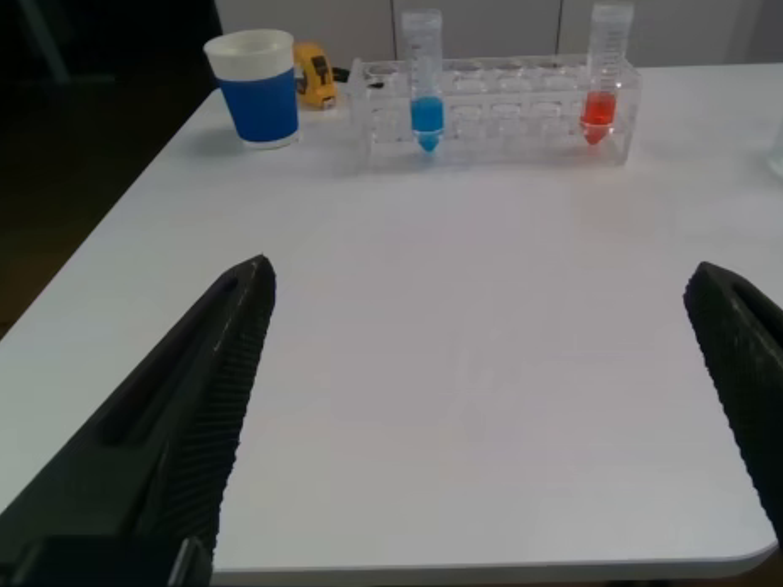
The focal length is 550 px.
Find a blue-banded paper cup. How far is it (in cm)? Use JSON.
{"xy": [248, 54], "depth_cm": 45.9}
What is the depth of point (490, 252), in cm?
37.7
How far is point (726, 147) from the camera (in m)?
0.482
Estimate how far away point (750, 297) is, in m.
0.099
